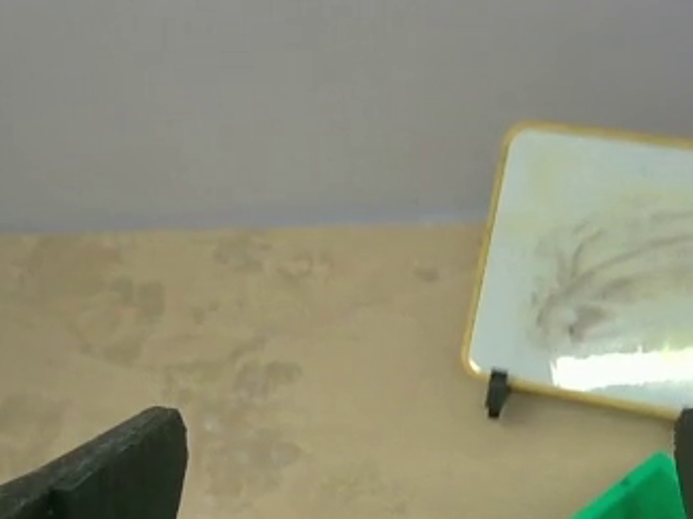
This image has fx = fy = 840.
I need to know: is the point at [643, 183] over 30 cm from the camera?
Yes.
The point at [39, 494]: more than 20 cm from the lens or not?
No.
Is the point at [86, 113] or the point at [58, 513] the nearer one?
The point at [58, 513].
The point at [181, 179] and the point at [368, 417]: which one is nearer to the camera?
The point at [368, 417].
Along the viewing direction, how far away is the point at [215, 126] in centimeters?
Around 80.8 cm.
How far is the point at [58, 513] located from the point at [181, 179] in centimeters?
Around 78.0 cm.
